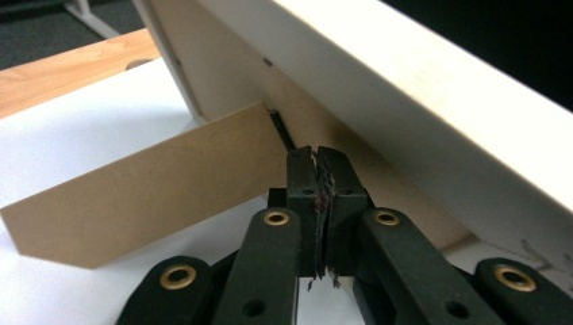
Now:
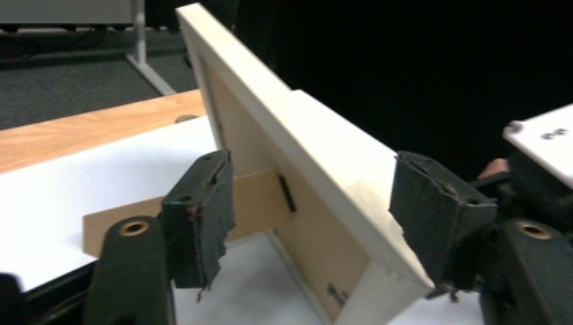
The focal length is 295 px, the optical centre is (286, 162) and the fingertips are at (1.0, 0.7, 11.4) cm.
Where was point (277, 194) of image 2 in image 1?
[272, 140]
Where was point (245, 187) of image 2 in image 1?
[221, 136]
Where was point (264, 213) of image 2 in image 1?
[256, 172]
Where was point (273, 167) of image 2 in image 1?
[261, 99]
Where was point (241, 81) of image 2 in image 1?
out of view
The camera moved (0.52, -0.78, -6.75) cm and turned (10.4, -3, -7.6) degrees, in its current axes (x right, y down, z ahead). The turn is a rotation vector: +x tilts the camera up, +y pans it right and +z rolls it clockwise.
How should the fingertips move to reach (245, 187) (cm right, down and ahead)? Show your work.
Same point in image 1: (221, 136)
Lens distortion: small
Corrected for the turn = (221, 136) rotated by (-10.4, 3, 7.6) degrees = (238, 182)
Disparity in x = 238 - 245 = -7 px, too small to triangulate
Depth by eye: about 19.6 cm
Right of the camera = (x - centre x) * depth / focal length = (245 - 286) * 19.6 / 295 = -2.7 cm
Down from the camera = (y - centre y) * depth / focal length = (187 - 162) * 19.6 / 295 = 1.7 cm
Offset = (right, down, depth) - fingertips = (-2.7, 1.7, 19.6) - (1.0, 0.7, 11.4) = (-3.7, 1.0, 8.2) cm
Is that point where the fingertips would close? no
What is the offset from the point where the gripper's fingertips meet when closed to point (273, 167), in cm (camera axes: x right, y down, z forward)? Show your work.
Same point in image 1: (261, 99)
Lens distortion: small
Corrected for the turn = (261, 99) rotated by (-10.4, 3, 7.6) degrees = (282, 152)
Disparity in y = 152 - 167 = -15 px
Pixels from centre = 152 - 162 = -10 px
Depth = (focal length * move down - pixels from centre * move ahead) / disparity = (295 * (-0.78) - (-10) * (-6.75)) / (-15) = (-230.1 - 67.5) / (-15) = -297.6 / (-15) = 19.8 cm
Right of the camera = (x - centre x) * depth / focal length = (273 - 286) * 19.8 / 295 = -0.9 cm
Down from the camera = (y - centre y) * depth / focal length = (167 - 162) * 19.8 / 295 = 0.3 cm
Offset = (right, down, depth) - fingertips = (-0.9, 0.3, 19.8) - (1.0, 0.7, 11.4) = (-1.9, -0.4, 8.4) cm
Is that point where the fingertips would close? no
